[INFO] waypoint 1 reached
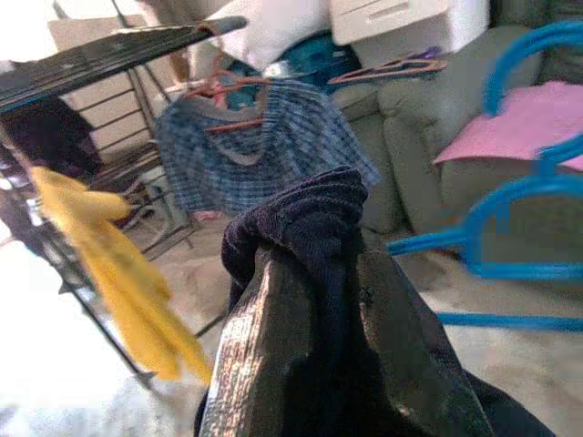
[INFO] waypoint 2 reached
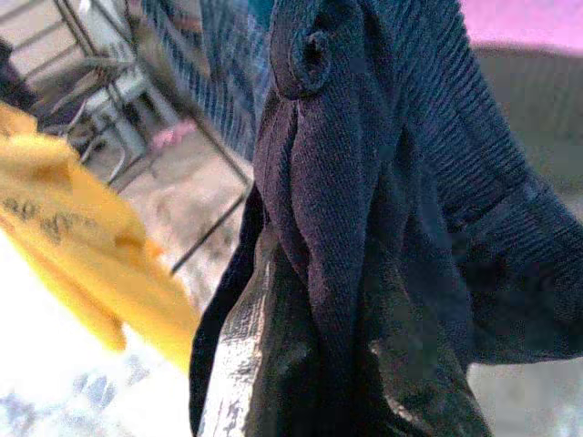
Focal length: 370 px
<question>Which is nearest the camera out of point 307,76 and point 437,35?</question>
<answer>Point 307,76.</answer>
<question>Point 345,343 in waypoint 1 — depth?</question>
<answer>6.4 cm.</answer>
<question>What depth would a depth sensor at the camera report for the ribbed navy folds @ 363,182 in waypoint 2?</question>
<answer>6.3 cm.</answer>
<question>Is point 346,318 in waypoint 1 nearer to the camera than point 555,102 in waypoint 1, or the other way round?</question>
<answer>Point 346,318 in waypoint 1.</answer>
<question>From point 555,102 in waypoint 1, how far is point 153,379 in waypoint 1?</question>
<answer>130.5 cm.</answer>
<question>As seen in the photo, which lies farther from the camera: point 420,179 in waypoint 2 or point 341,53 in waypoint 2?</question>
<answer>Point 420,179 in waypoint 2.</answer>
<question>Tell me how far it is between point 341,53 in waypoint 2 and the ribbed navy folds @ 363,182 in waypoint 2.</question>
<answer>2.3 cm.</answer>
